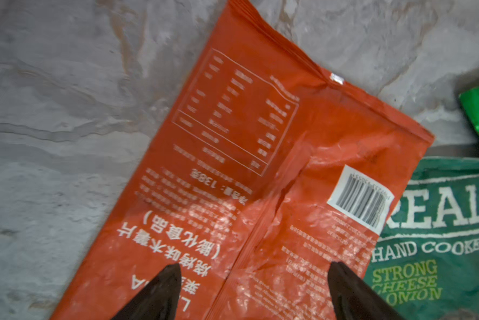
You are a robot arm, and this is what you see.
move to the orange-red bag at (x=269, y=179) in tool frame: Right by 1.1 centimeters, up by 1.4 centimeters, forward by 6.1 centimeters
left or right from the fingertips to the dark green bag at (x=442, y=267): Right
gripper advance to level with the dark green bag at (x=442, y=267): 4.3 centimeters
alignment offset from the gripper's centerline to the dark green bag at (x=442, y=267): Right by 16.6 centimeters, down by 6.0 centimeters
